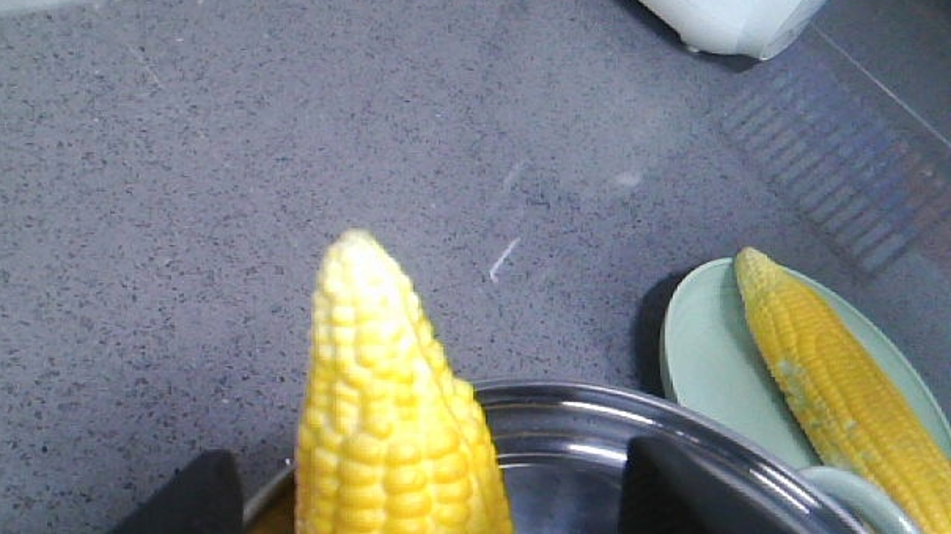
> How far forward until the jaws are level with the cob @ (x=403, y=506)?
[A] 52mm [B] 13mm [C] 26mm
[B] 13mm
